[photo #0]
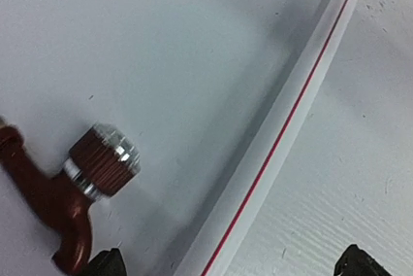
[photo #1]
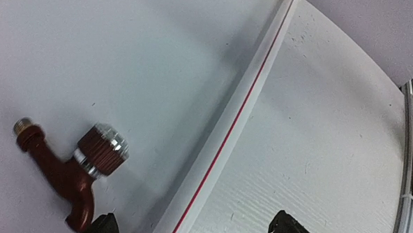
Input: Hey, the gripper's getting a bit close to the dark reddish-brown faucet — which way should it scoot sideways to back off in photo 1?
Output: Right
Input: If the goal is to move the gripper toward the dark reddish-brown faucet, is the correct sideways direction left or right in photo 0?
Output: Left
